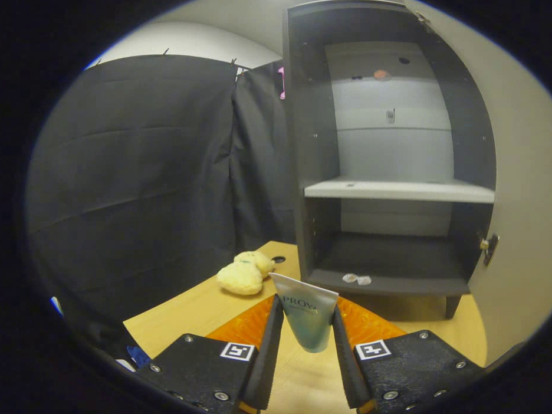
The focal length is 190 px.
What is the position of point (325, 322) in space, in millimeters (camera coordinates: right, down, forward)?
(31, 92, 108)

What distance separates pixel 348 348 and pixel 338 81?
2.253 ft

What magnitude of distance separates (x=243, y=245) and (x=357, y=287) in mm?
922

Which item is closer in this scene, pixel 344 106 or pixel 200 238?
pixel 344 106

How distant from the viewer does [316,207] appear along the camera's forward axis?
0.385 meters

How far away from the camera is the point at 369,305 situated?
365 mm

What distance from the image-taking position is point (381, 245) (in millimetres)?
414

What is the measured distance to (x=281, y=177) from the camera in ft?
3.098

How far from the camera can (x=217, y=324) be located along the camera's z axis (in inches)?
14.09

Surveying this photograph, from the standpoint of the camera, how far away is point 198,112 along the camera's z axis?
0.893 metres

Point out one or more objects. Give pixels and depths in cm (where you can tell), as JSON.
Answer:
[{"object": "dark cabinet", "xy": [392, 154], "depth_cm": 44.4}, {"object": "wooden table", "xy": [186, 316], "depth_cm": 38.1}, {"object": "pale green tube", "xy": [305, 313]}, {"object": "small brass knob", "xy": [485, 245]}, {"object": "yellow plush toy", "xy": [245, 273]}, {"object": "white shelf", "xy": [398, 190], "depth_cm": 22.2}]

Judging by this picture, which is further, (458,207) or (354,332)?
(458,207)

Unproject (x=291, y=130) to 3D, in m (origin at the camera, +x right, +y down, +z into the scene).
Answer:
(0.021, -0.148, 0.300)

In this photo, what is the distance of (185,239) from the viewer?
888 millimetres

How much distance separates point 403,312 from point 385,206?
0.320 m

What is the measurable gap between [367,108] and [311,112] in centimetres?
22.7

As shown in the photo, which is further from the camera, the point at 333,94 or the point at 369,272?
the point at 333,94

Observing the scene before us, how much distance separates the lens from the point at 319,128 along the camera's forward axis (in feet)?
1.285
